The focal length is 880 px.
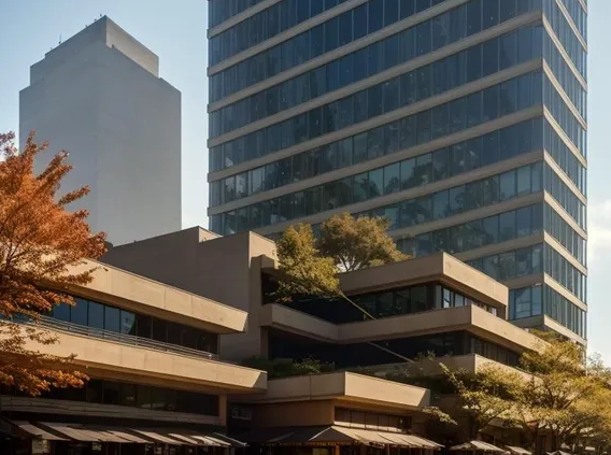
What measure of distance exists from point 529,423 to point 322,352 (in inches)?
636

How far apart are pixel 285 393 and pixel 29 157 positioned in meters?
26.9

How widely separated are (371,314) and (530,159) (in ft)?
80.8

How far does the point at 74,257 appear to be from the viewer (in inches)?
1159

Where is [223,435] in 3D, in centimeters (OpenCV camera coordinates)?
(-450, 1136, 4790)

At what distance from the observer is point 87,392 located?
39723 millimetres

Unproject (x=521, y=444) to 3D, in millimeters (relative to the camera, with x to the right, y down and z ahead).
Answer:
(18143, 18276, 73327)

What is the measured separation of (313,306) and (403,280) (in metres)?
7.37

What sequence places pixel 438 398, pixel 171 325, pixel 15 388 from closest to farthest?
1. pixel 15 388
2. pixel 171 325
3. pixel 438 398

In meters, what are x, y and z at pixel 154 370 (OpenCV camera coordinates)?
(-7.03, 6.66, 40.87)

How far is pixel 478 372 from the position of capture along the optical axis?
59.3m

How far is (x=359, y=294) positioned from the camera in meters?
64.3

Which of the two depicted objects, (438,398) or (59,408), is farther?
(438,398)

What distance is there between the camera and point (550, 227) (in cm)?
7951

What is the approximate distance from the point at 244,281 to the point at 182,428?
44.1ft

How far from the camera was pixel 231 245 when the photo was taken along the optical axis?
189 ft

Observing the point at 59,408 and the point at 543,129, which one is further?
the point at 543,129

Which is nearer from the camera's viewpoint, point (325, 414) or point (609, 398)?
point (325, 414)

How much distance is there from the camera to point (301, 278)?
58.2m

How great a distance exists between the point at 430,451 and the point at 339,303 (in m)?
12.5

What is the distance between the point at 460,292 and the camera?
65446mm

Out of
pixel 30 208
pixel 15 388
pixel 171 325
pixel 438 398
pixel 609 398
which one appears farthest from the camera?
pixel 609 398

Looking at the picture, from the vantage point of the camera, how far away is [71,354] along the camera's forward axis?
34277 millimetres
